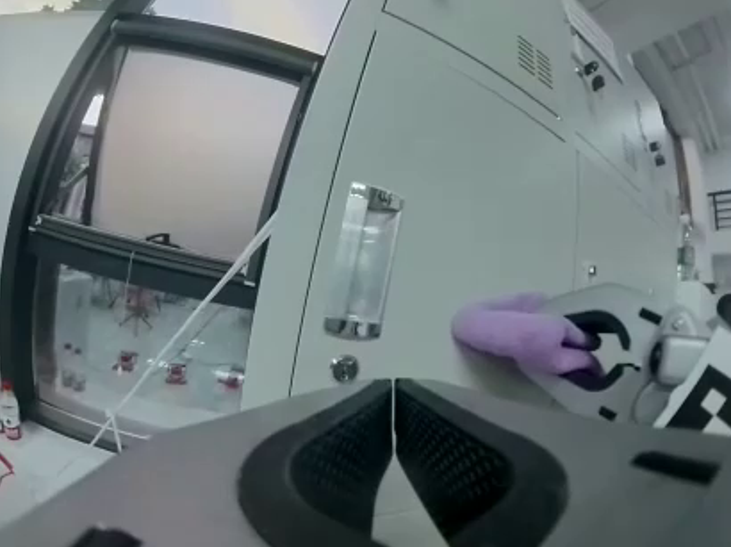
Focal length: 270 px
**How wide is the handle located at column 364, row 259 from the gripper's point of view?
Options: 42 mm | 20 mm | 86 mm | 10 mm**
42 mm

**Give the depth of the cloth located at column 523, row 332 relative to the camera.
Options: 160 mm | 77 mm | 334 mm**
160 mm

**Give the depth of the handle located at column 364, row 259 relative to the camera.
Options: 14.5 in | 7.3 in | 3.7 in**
7.3 in

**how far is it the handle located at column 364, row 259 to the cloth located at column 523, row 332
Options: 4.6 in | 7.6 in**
4.6 in

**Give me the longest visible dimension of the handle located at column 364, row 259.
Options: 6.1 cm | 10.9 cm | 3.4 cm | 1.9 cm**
10.9 cm

